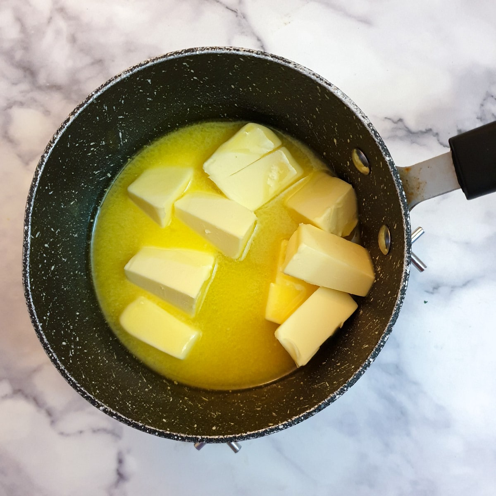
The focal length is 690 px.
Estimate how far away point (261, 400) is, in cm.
35.3
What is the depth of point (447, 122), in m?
0.368
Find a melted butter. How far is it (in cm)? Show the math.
Pixel: (230, 284)
Edge pixels: (158, 139), (234, 387)
Size in the image = sqrt((234 - 158)^2 + (387 - 139)^2) = 259 px
Actual size: about 13.6 cm
Distance from the camera = focal length * actual size / size in the image = 690 * 13.6 / 259 = 36.2 cm
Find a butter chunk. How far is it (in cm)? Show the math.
Pixel: (172, 275)
Edge pixels: (127, 263), (207, 284)
Size in the image = sqrt((207 - 127)^2 + (284 - 263)^2) = 83 px
Actual size: about 4.3 cm
Distance from the camera = focal length * actual size / size in the image = 690 * 4.3 / 83 = 35.7 cm
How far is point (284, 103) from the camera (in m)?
0.351
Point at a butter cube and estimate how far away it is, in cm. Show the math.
Pixel: (328, 260)
Edge pixels: (287, 243), (373, 279)
Size in the image = sqrt((373 - 287)^2 + (279 - 243)^2) = 93 px
Actual size: about 4.5 cm
Distance from the camera = focal length * actual size / size in the image = 690 * 4.5 / 93 = 33.4 cm
